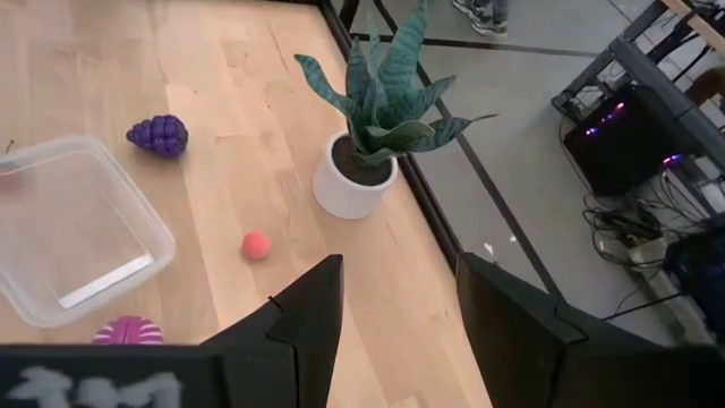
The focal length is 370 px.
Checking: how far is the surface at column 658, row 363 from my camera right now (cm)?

The photo places the surface at column 658, row 363 at a depth of 4 centimetres.

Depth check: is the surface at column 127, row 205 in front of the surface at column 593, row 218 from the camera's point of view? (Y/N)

Y

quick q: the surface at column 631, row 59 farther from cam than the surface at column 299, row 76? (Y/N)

Y

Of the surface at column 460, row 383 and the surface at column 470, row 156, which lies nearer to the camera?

Of the surface at column 460, row 383 and the surface at column 470, row 156, nearest the camera position is the surface at column 460, row 383.

